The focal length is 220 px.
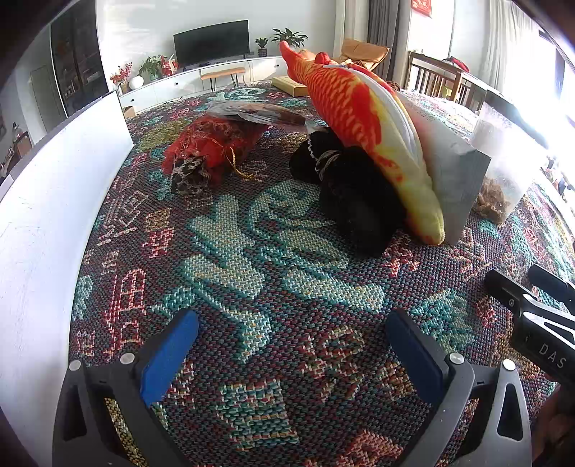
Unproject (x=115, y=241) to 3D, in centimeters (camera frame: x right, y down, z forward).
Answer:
(-14.6, -0.4, 14.2)

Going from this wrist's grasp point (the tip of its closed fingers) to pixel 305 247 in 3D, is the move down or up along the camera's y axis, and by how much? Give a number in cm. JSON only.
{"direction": "up", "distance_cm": 3.4}

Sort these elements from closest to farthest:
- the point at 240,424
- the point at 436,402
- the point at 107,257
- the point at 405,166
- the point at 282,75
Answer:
1. the point at 436,402
2. the point at 240,424
3. the point at 405,166
4. the point at 107,257
5. the point at 282,75

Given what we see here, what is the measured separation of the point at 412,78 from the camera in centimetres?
156.7

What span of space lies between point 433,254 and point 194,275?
164 millimetres

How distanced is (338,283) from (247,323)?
5.6 centimetres

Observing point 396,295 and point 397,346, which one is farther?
point 396,295

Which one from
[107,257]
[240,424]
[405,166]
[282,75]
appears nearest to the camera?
[240,424]

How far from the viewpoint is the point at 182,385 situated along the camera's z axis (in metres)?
0.09

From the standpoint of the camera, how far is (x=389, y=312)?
114 millimetres

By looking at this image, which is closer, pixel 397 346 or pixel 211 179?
pixel 397 346

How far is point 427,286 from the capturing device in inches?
4.85

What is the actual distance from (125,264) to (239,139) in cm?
13.7

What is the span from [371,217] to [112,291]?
0.592 feet

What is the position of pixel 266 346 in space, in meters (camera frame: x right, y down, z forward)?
(-0.012, 0.050, 0.104)

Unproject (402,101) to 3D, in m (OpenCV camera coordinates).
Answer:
(0.087, -0.114, 0.130)

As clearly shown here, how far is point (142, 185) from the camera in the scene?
186 millimetres

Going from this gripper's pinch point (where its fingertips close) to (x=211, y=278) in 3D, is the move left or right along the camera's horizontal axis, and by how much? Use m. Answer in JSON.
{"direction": "left", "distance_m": 0.048}

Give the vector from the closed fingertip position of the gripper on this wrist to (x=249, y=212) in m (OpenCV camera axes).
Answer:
(-0.030, -0.060, 0.029)

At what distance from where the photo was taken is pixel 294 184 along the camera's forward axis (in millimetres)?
178

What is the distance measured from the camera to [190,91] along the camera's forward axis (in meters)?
1.92

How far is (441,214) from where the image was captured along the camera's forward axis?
0.401ft

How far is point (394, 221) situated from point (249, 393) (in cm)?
12.8

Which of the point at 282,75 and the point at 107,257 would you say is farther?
the point at 282,75

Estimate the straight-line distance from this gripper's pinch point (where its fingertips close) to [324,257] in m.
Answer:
0.04

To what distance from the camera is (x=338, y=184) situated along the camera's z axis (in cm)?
13.4
